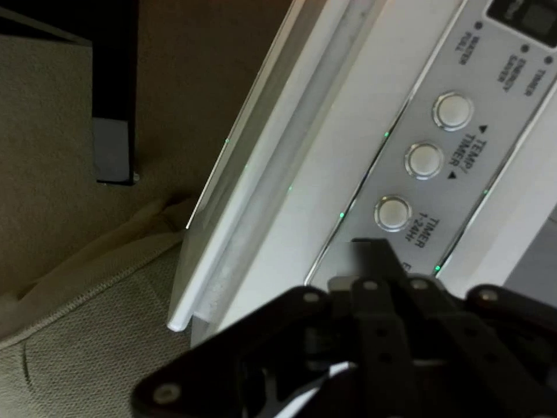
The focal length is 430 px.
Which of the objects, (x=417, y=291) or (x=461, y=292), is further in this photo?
(x=461, y=292)

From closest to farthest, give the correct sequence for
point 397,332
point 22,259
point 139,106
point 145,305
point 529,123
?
point 397,332
point 529,123
point 145,305
point 139,106
point 22,259

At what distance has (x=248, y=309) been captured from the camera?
0.204 meters

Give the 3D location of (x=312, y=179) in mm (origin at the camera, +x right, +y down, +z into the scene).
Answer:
(15, -13, 188)

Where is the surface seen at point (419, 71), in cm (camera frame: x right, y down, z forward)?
(5.7, -5.6, 17.2)

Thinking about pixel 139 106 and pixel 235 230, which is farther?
pixel 139 106

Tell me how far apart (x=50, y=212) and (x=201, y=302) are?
0.997 m

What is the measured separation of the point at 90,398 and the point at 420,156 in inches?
13.00

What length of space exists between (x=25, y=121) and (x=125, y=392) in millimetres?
884

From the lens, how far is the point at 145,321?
1.174ft

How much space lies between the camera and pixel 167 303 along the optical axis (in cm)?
36.6

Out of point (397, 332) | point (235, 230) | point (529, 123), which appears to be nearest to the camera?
point (397, 332)

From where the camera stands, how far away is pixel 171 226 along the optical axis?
86.6 centimetres

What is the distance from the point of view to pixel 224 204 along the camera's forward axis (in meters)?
0.217

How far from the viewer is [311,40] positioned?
0.187m

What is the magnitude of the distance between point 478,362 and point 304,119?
0.443ft

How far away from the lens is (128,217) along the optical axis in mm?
1066

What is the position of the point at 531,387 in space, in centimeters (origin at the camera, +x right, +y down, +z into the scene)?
(4.5, 3.2, 7.4)

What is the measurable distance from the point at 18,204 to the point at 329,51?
3.606ft

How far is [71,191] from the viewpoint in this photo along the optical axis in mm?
1057

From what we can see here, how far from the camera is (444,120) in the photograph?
171 mm

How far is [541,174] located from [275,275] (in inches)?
4.74

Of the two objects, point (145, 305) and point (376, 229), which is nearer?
point (376, 229)
